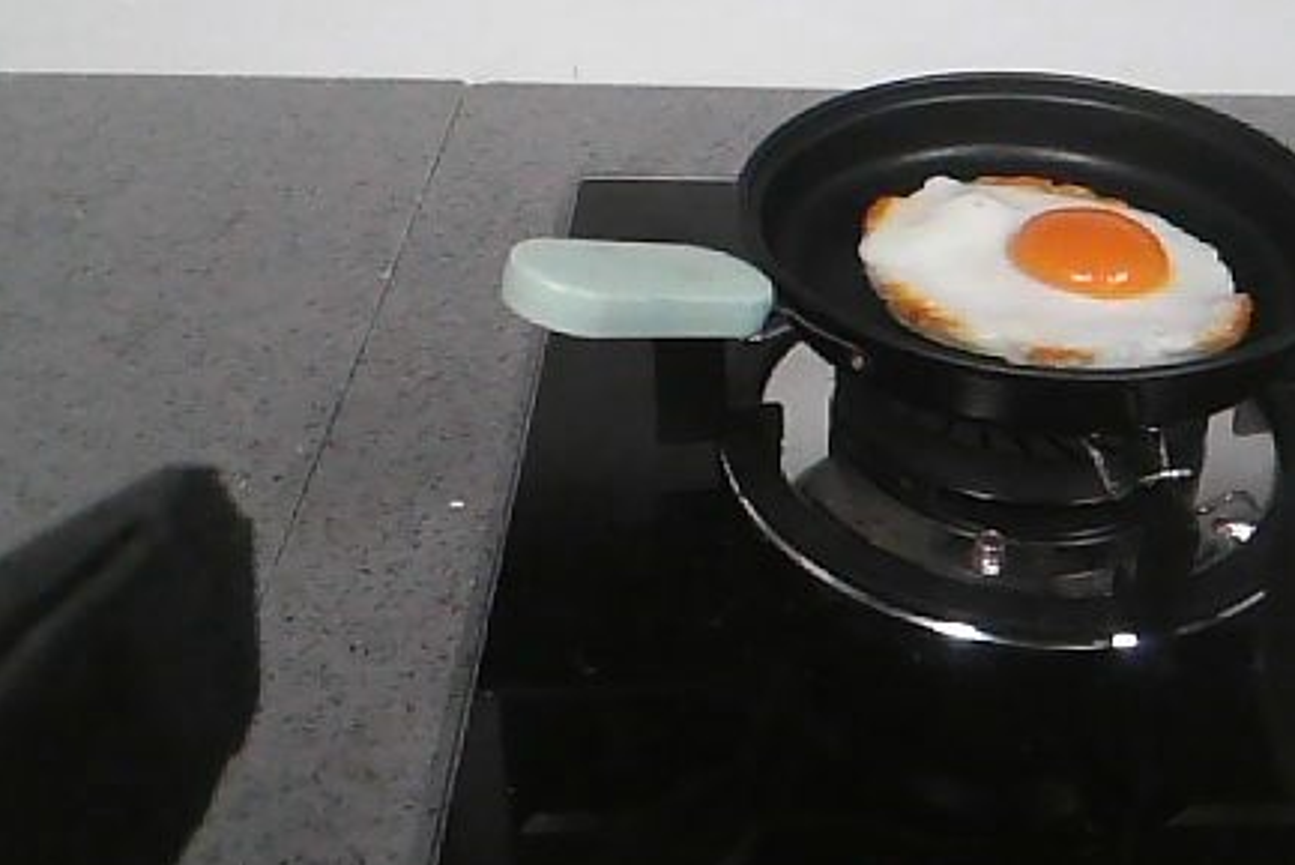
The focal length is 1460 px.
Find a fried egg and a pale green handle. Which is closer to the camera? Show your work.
Fried egg: at (1015, 267), depth ≈ 39.6 cm
Pale green handle: at (575, 285), depth ≈ 26.3 cm
Compare the depths: 26.3 < 39.6
Answer: pale green handle
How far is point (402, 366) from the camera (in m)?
0.480
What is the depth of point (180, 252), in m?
0.536
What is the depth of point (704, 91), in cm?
67.6
